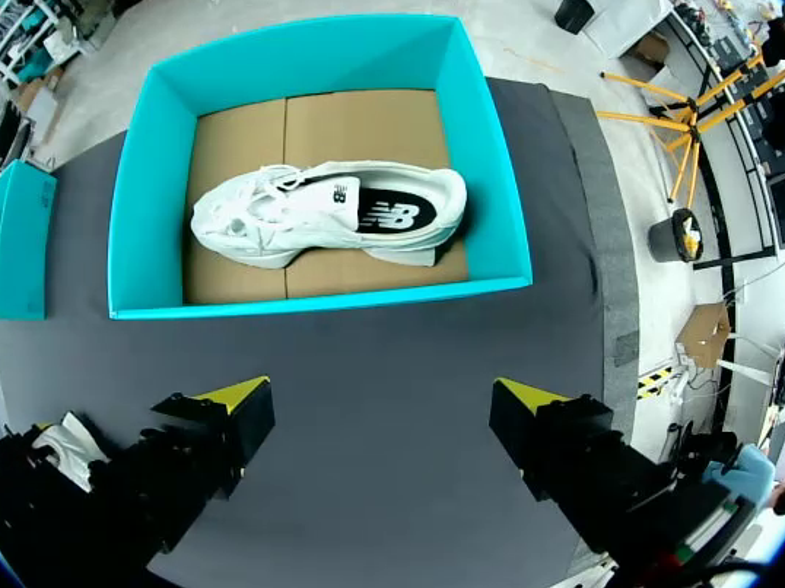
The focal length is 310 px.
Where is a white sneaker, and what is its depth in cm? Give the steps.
Location: (394, 210)
Opposite edges: (328, 163), (329, 247)
Apparent span = √((329 - 328)² + (247 - 163)²) = 84 px
Actual span ≈ 7.6 cm
Distance = focal length × actual span / apparent span = 310 × 7.6 / 84 = 28.0 cm
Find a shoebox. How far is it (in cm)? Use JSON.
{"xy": [368, 86], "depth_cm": 36.6}
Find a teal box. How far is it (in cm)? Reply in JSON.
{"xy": [358, 51], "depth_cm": 29.5}
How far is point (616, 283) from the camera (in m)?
0.369
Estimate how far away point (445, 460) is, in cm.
33.0
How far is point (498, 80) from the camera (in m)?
0.393
